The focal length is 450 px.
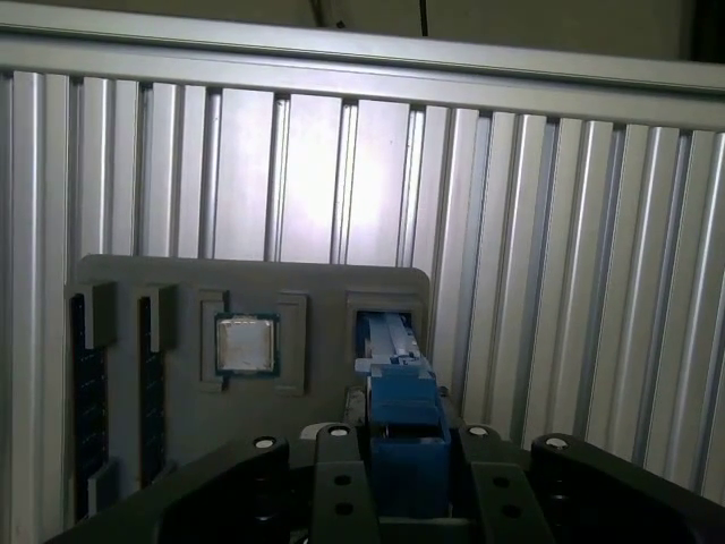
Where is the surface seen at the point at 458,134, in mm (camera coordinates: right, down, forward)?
(55, -83, 259)

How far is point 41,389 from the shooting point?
0.893 feet

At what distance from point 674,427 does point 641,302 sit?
0.085m

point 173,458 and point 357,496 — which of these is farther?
point 173,458

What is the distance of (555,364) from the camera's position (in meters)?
0.276

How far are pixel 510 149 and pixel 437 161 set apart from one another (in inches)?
1.70

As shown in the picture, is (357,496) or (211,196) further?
(211,196)

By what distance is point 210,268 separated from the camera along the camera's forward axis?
10.14 inches

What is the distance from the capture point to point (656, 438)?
28.2 cm

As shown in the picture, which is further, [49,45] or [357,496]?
[49,45]

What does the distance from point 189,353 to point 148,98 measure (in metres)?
0.151

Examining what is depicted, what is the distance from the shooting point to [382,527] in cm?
8.5

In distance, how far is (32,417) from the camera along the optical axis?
0.899 feet

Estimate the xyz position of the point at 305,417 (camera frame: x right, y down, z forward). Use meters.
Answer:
(-0.035, 0.084, 0.267)

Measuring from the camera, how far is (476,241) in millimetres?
267

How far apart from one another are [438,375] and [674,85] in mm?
218

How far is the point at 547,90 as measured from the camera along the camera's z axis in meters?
0.258

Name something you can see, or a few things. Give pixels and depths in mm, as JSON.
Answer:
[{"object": "tray", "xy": [305, 282], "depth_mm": 258}]
